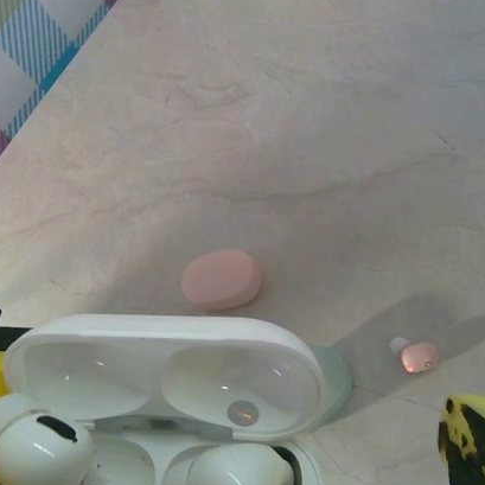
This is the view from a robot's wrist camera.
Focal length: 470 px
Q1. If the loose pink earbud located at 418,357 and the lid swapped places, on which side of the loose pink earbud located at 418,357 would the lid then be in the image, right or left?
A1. Right.

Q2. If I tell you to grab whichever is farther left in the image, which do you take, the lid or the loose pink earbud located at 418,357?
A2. The lid.

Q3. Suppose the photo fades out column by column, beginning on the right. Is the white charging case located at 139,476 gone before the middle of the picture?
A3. No.

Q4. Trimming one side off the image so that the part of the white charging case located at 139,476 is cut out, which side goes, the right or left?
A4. Left.

